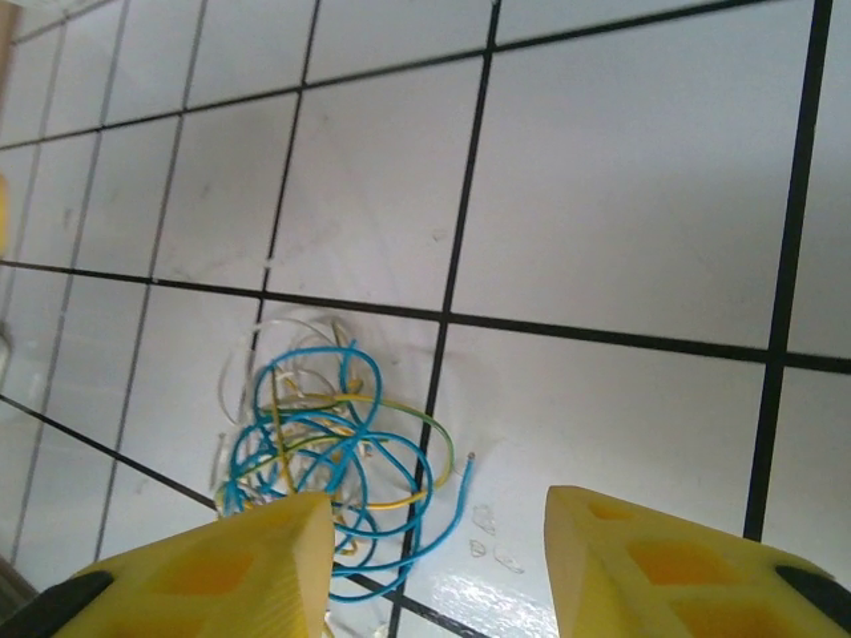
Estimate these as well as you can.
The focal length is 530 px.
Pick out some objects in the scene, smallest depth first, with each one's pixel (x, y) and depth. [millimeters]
- tangled blue wire: [327, 441]; 199 mm
- yellow-green wire: [286, 451]; 201 mm

